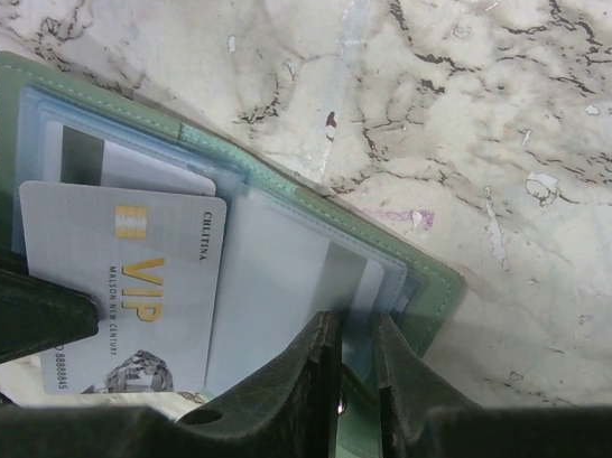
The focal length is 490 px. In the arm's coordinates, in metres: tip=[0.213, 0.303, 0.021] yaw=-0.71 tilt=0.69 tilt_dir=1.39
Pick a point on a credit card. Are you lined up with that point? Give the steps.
Credit card: at (123, 284)
Where the gripper would land if lowered straight down: (358, 321)
Error right in the image ≈ -0.072 m
Error up in the image ≈ 0.010 m
Image right, in the arm's axes = (cos(yaw), sin(yaw)) = (cos(-0.71), sin(-0.71)) = (0.758, -0.652)
Image up, in the arm's axes = (-sin(yaw), cos(yaw)) = (0.652, 0.758)
Move = error right * image right + error up * image up = -0.072 * (0.758, -0.652) + 0.010 * (0.652, 0.758) = (-0.048, 0.055) m
Goal = tip + move = (0.213, 0.303) + (-0.048, 0.055) = (0.165, 0.358) m
Length of the move = sqrt((-0.048)^2 + 0.055^2) = 0.073 m
Lined up (within 0.02 m)? 0.073 >= 0.02, so no
